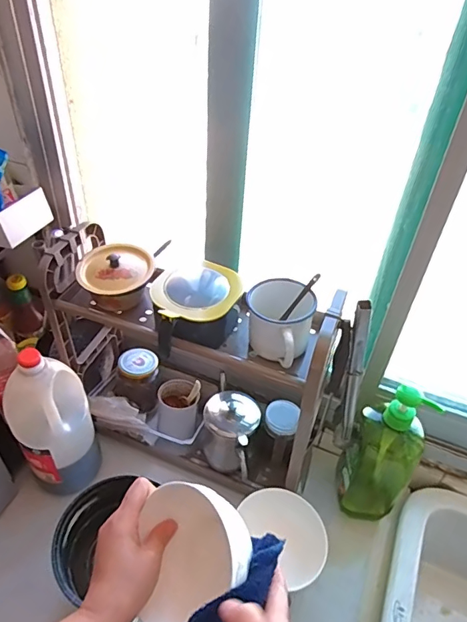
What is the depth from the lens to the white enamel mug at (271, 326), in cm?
59.1
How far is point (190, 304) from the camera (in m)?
0.601
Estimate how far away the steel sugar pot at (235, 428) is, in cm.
79.6
